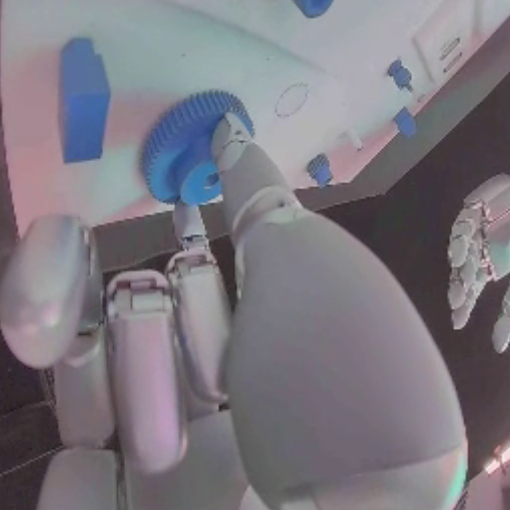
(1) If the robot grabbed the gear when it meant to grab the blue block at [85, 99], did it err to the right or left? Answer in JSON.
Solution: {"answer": "right"}
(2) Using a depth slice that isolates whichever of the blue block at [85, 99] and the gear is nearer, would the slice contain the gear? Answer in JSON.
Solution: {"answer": "no"}
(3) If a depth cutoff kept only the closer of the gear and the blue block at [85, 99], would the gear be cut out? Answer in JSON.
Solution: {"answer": "yes"}
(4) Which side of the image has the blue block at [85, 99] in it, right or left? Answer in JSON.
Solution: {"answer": "left"}
